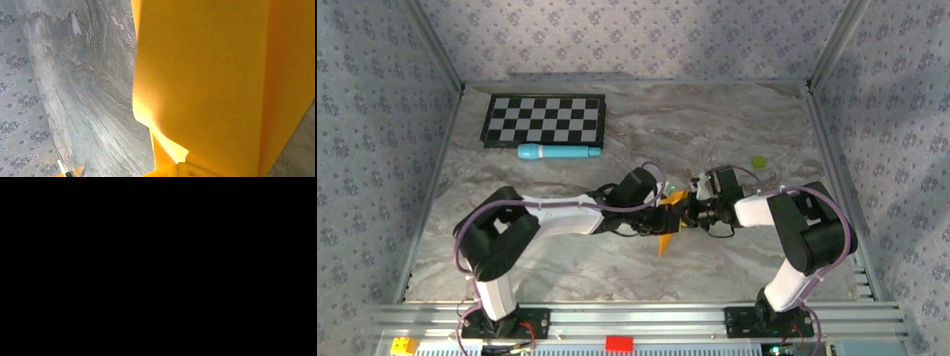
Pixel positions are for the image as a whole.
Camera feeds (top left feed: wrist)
<question>How far apart are the fingertips and the paper at pixel (221,56) in inches?</question>
<answer>2.2 in.</answer>
